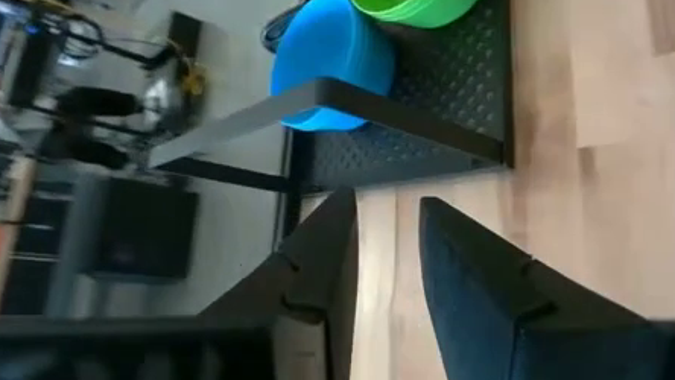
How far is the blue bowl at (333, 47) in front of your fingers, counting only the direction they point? ~0.371 metres
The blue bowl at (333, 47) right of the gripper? no
